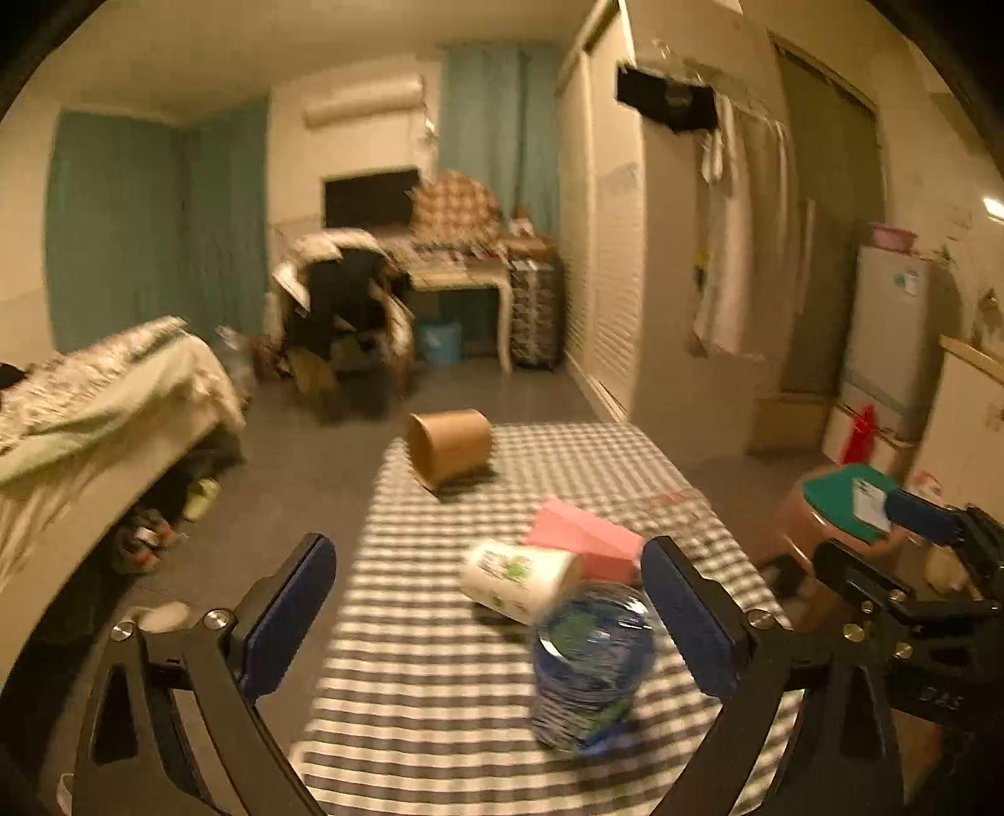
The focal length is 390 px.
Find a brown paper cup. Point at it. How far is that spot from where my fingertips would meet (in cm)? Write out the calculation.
Where the fingertips would meet: at (486, 531), depth ≈ 13.1 cm
Brown paper cup: at (449, 447), depth ≈ 44.2 cm
Ahead = object depth - fingertip depth = 44.2 - 13.1 = 31.1 cm
Right of the fingertips ≈ -4.3 cm
Down from the fingertips ≈ -1.5 cm
Total distance = √(ahead² + right² + down²) = √(31.1² + (-4.3)² + (-1.5)²) = 31.4 cm
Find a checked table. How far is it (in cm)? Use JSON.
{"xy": [440, 660], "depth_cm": 25.3}
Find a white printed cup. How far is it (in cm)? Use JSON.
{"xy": [518, 581], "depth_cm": 26.1}
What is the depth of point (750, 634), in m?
0.06
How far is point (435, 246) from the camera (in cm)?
229.5
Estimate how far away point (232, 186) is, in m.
2.23
